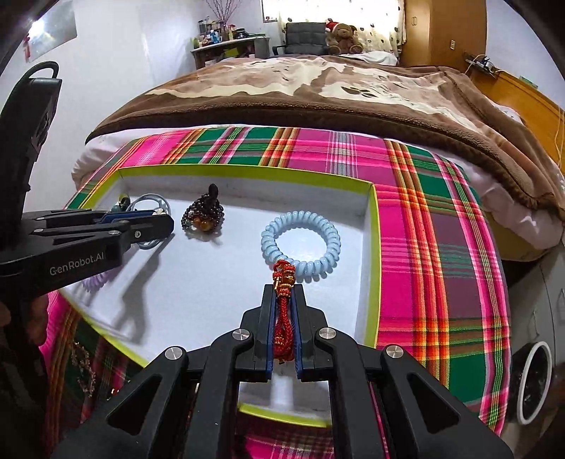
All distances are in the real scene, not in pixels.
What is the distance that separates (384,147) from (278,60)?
4.542 ft

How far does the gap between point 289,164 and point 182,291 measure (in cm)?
15.7

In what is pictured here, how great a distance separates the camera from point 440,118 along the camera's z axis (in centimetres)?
42.0

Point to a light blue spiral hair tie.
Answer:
(300, 243)

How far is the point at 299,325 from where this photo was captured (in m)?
0.079

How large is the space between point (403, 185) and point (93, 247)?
0.788ft

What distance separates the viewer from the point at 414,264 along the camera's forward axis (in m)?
0.135

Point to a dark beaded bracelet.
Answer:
(204, 215)

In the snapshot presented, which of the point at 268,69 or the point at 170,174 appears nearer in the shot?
the point at 170,174

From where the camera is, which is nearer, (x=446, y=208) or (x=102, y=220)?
(x=102, y=220)

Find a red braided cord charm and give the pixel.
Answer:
(283, 282)

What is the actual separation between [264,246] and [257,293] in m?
0.033

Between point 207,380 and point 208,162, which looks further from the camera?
point 208,162

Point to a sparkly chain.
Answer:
(83, 364)

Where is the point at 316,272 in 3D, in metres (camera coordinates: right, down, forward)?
(0.022, 0.022, 0.135)

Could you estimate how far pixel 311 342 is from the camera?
0.233 feet

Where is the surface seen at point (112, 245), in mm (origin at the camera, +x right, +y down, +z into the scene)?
(-86, 4, 87)

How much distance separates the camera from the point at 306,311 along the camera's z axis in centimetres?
8.9

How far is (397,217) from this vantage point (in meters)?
0.161

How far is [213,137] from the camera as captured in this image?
0.886 feet

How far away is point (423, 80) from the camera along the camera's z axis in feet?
2.809
